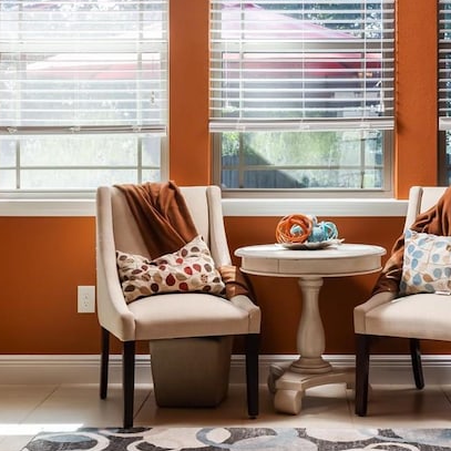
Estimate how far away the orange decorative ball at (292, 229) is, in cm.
407.8
